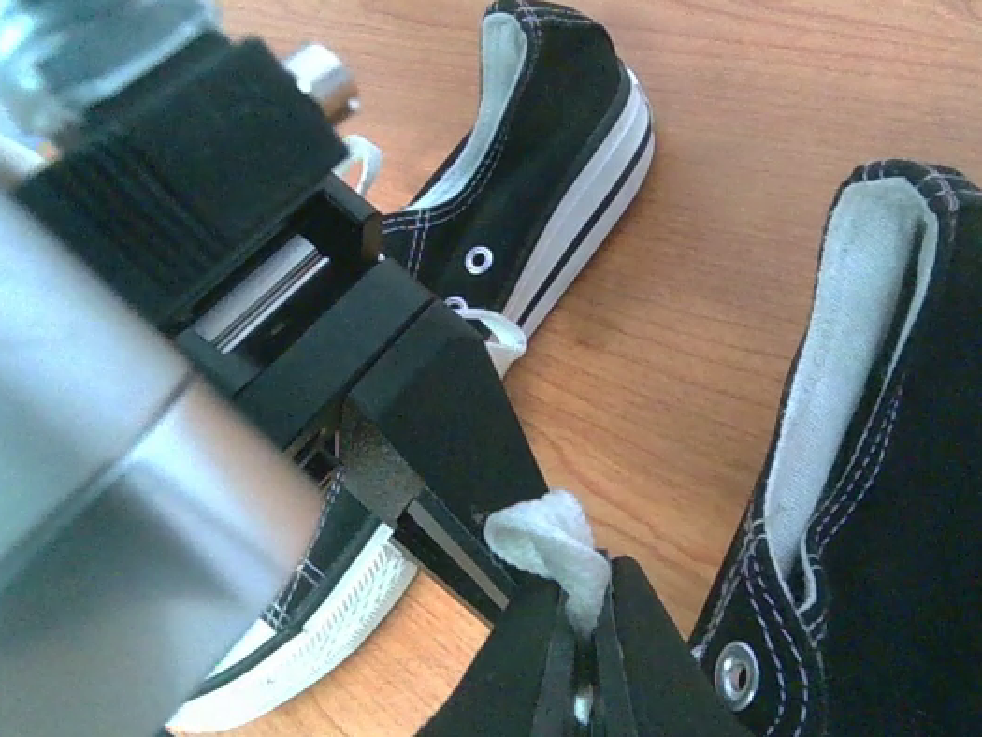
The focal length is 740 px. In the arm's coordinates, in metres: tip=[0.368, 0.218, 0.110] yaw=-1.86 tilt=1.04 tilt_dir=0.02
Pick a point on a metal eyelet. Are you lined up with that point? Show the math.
Metal eyelet: pixel (737, 674)
Spot straight below the gripper: (682, 632)
Gap right in the image: about 0.009 m
Gap up in the image: about -0.007 m
Image right, in the arm's axes = (cos(yaw), sin(yaw)) = (cos(-1.86), sin(-1.86)) = (-0.285, -0.958)
Image up, in the arm's axes = (-sin(yaw), cos(yaw)) = (0.958, -0.285)
Move = gap right * image right + gap up * image up = 0.009 * (-0.285, -0.958) + (-0.007) * (0.958, -0.285) = (-0.009, -0.007) m
Goal = tip + move = (0.368, 0.218) + (-0.009, -0.007) = (0.359, 0.211) m
Distance to move = sqrt((-0.009)^2 + (-0.007)^2) = 0.011 m
Lined up (within 0.02 m)? 0.011 < 0.02, so yes
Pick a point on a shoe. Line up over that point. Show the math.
Shoe: pixel (893, 625)
Spot straight below the gripper: (682, 632)
Gap right in the image: about 0.030 m
Gap up in the image: about 0.003 m
Image right, in the arm's axes = (cos(yaw), sin(yaw)) = (cos(-1.86), sin(-1.86)) = (-0.285, -0.958)
Image up, in the arm's axes = (-sin(yaw), cos(yaw)) = (0.958, -0.285)
Move = gap right * image right + gap up * image up = 0.030 * (-0.285, -0.958) + 0.003 * (0.958, -0.285) = (-0.006, -0.030) m
Goal = tip + move = (0.368, 0.218) + (-0.006, -0.030) = (0.362, 0.188) m
Distance to move = sqrt((-0.006)^2 + (-0.030)^2) = 0.031 m
Lined up before moving (within 0.02 m)? 0.031 >= 0.02, so no
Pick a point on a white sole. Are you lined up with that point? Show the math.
White sole: pixel (605, 176)
Spot straight below the gripper: (682, 632)
Gap right in the image: about -0.032 m
Gap up in the image: about 0.143 m
Image right, in the arm's axes = (cos(yaw), sin(yaw)) = (cos(-1.86), sin(-1.86)) = (-0.285, -0.958)
Image up, in the arm's axes = (-sin(yaw), cos(yaw)) = (0.958, -0.285)
Move = gap right * image right + gap up * image up = -0.032 * (-0.285, -0.958) + 0.143 * (0.958, -0.285) = (0.146, -0.010) m
Goal = tip + move = (0.368, 0.218) + (0.146, -0.010) = (0.514, 0.208) m
Distance to move = sqrt(0.146^2 + (-0.010)^2) = 0.146 m
Lined up (within 0.02 m)? 0.146 >= 0.02, so no
